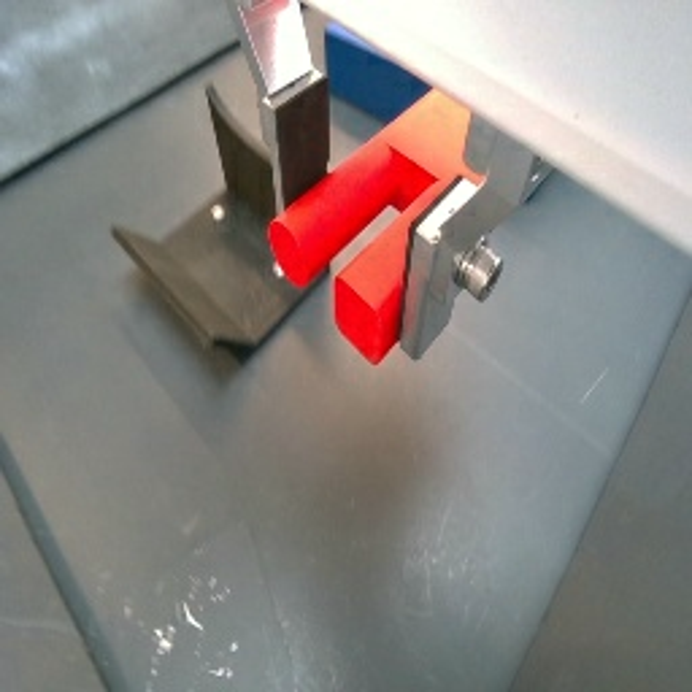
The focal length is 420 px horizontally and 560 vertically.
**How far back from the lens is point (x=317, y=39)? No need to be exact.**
51 cm

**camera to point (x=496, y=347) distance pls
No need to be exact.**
29 cm

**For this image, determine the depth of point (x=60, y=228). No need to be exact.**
36 cm

